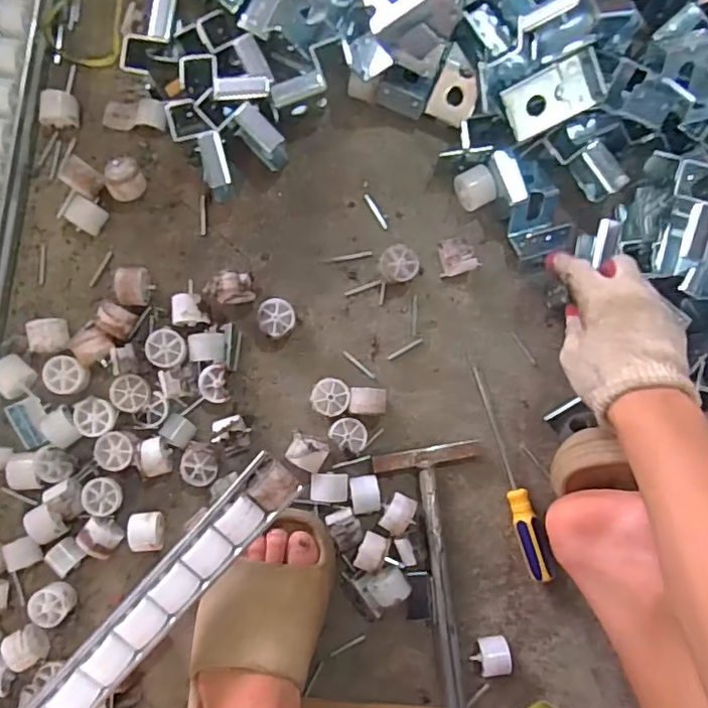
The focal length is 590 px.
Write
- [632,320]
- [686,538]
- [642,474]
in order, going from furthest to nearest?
[632,320] → [642,474] → [686,538]

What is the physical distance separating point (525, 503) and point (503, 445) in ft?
0.186

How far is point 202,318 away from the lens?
550 mm

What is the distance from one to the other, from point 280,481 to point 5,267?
13.29 inches

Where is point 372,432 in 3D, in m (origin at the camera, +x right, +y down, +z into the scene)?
(0.017, 0.077, 0.566)

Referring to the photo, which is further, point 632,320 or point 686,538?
point 632,320

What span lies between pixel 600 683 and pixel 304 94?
23.98 inches

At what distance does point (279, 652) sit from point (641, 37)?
62.9cm

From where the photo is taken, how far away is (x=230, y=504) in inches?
17.90

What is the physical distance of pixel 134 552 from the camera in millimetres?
539

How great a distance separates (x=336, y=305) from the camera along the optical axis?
1.895 ft

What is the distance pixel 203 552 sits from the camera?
0.445 m

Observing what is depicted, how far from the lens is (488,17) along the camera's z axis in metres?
0.571

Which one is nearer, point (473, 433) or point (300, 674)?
point (300, 674)

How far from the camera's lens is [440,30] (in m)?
0.525

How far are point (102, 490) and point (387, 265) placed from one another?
336mm

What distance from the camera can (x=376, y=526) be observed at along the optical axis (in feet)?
1.792

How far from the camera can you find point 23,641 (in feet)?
1.663

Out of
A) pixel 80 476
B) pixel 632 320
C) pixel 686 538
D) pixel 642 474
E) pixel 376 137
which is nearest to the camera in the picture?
pixel 686 538

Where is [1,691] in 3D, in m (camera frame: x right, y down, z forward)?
(-0.328, 0.313, 0.510)

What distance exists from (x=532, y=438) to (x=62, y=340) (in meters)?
0.451

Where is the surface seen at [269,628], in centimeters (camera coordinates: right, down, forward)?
(-7.0, 22.6, 46.2)

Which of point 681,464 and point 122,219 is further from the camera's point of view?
point 122,219
